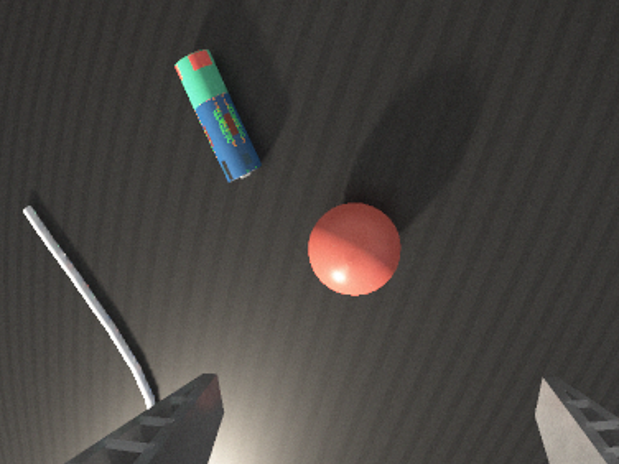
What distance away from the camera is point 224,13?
0.23 meters

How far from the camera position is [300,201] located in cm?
25.0

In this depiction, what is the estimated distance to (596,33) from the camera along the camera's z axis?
0.654 feet

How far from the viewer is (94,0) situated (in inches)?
9.52

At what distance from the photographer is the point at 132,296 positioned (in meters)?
0.28

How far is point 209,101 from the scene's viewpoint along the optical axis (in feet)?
0.74

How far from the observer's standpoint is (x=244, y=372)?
0.28 meters

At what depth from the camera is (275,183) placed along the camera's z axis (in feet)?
0.82
